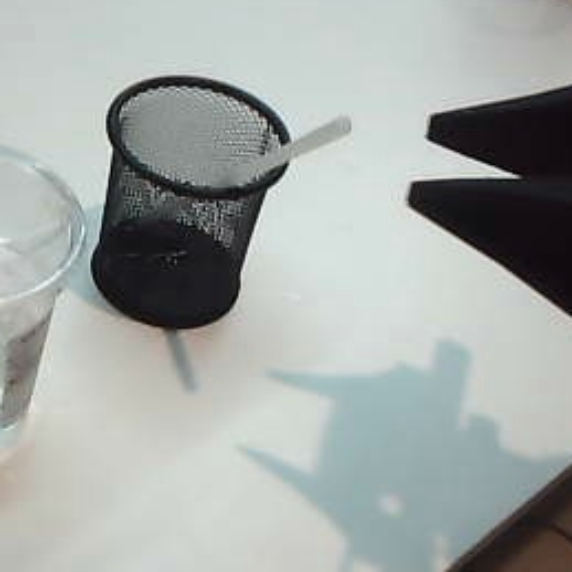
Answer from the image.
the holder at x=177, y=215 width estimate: 8 centimetres
